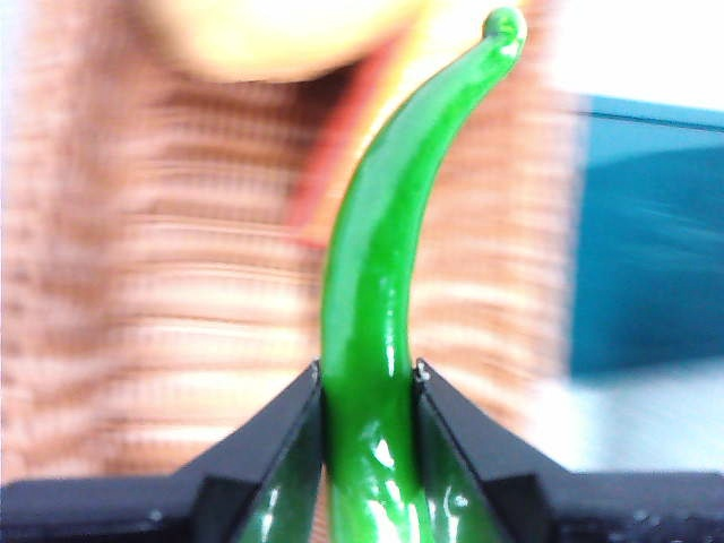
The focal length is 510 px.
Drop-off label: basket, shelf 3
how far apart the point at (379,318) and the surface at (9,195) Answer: approximately 13.2 cm
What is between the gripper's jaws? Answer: A shiny green pepper-like object
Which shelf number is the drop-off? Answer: The drop-off is shelf 3.
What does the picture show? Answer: A dark gripper holds a long, curved, shiny green object that looks like a chili pepper, above a blurry woven basket.
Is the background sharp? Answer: No, it's blurry
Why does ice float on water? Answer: Ice floats because it is less dense than liquid water.
